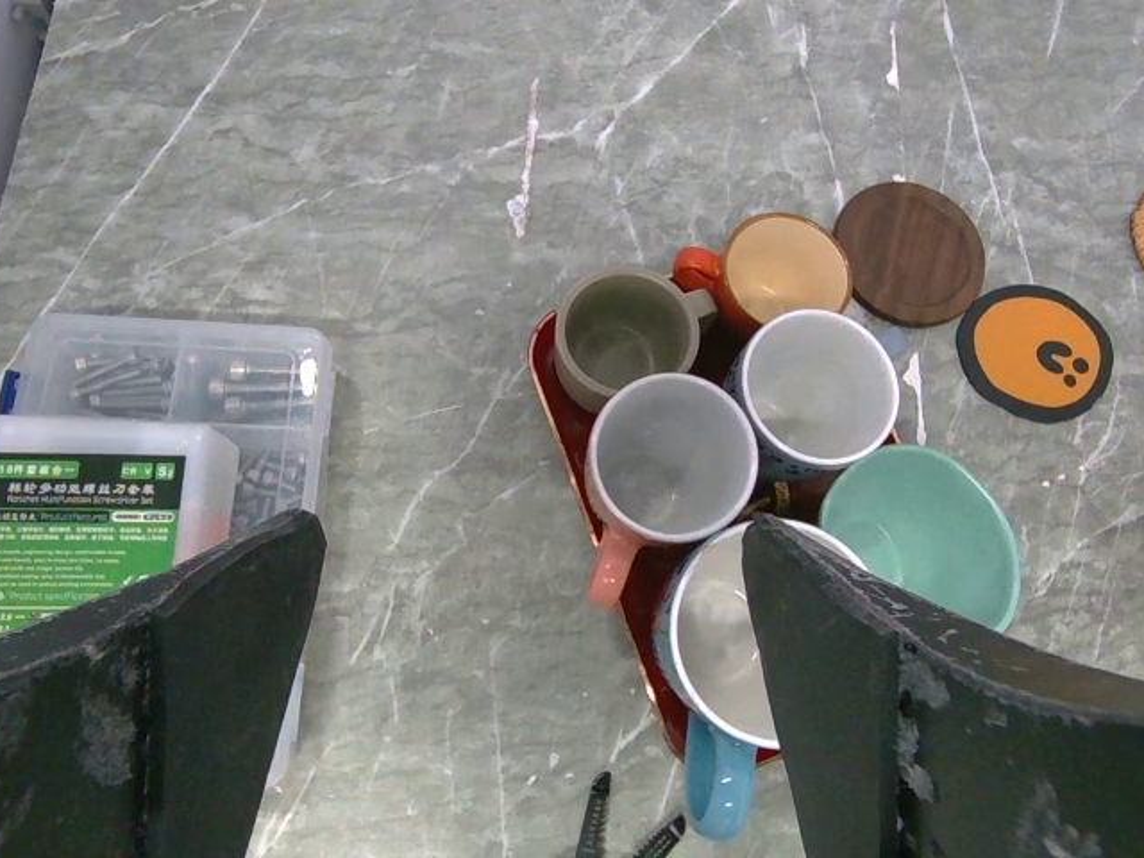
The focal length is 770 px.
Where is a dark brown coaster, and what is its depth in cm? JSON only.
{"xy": [910, 252], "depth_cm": 43.9}
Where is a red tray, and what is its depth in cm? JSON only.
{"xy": [551, 403], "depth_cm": 38.3}
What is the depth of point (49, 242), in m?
0.406
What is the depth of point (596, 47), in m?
0.464
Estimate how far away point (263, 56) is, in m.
0.445
